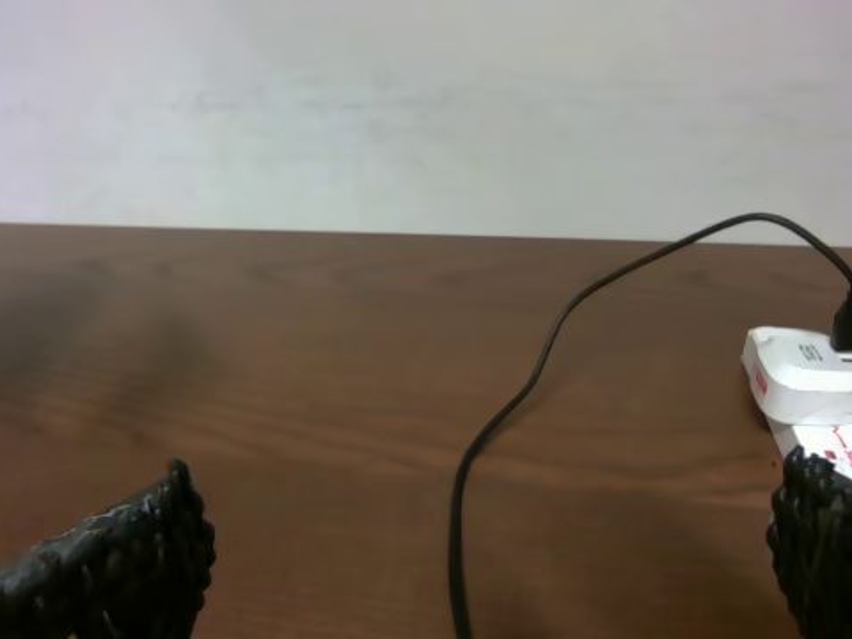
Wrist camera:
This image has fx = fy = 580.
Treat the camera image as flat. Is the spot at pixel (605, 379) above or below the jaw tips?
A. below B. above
B.
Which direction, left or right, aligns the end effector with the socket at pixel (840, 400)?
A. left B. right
B.
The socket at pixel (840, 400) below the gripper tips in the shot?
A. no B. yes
A.
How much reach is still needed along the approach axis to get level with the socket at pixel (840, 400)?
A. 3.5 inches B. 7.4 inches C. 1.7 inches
B.
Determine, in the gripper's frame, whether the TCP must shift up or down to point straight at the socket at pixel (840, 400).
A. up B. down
B.
